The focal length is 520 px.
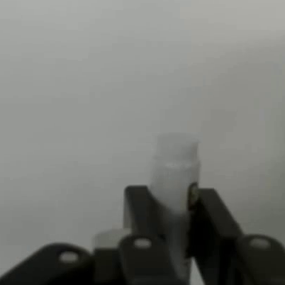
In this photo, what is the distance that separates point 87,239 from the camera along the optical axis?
10.10 inches

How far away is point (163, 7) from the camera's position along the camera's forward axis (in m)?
0.245

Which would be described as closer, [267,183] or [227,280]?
[227,280]

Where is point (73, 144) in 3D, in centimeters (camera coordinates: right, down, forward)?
(-3.4, 0.1, 25.0)

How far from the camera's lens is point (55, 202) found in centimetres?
25.3

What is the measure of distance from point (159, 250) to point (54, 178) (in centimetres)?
13.5

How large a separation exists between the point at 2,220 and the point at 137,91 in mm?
92

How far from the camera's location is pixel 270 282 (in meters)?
0.109

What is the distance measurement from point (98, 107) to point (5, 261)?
0.299 feet

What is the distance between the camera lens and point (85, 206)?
0.254 meters

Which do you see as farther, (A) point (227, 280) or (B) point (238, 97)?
(B) point (238, 97)

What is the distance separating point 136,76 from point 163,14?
0.101 feet

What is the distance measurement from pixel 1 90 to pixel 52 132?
3.1cm

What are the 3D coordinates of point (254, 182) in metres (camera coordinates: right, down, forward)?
(0.053, 0.020, 0.258)

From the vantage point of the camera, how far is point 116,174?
25.3 cm

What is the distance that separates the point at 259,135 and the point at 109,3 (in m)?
0.094

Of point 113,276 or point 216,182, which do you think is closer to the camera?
point 113,276

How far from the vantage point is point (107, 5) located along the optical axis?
0.243 meters

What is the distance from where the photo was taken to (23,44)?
0.242 meters

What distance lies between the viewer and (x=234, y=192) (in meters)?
0.258

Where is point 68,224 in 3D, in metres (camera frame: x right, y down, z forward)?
(-0.037, 0.041, 0.255)
